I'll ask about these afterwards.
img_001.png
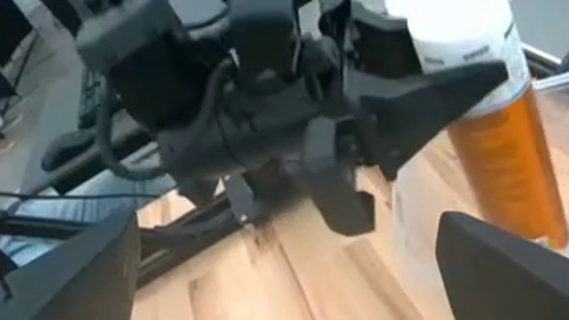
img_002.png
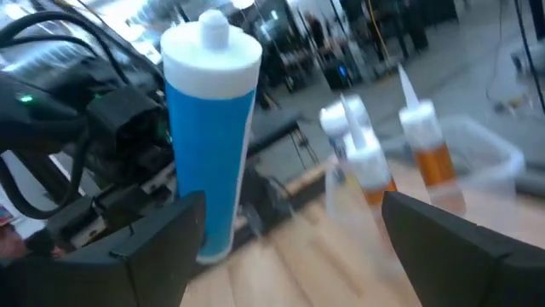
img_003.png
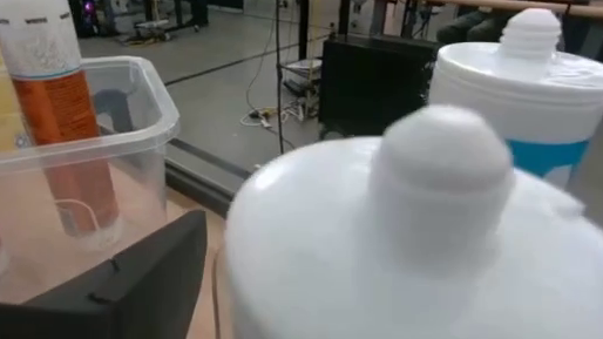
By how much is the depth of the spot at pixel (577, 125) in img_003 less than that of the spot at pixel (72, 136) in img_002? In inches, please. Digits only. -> 5.6
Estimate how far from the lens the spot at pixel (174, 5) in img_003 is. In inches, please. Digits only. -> 179.2
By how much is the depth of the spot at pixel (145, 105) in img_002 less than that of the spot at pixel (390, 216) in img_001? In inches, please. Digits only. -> 15.9
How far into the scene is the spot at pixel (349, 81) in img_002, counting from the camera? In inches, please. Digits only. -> 196.9
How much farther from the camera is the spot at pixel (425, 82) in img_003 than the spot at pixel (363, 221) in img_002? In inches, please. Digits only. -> 69.0
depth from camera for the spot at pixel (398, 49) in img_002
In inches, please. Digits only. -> 179.5
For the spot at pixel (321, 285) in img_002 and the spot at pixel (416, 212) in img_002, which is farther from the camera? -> spot at pixel (321, 285) in img_002
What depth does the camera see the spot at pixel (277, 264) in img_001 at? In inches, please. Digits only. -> 26.0
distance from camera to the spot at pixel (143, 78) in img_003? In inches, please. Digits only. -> 12.1
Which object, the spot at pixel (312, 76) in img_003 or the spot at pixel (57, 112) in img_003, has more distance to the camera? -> spot at pixel (312, 76) in img_003
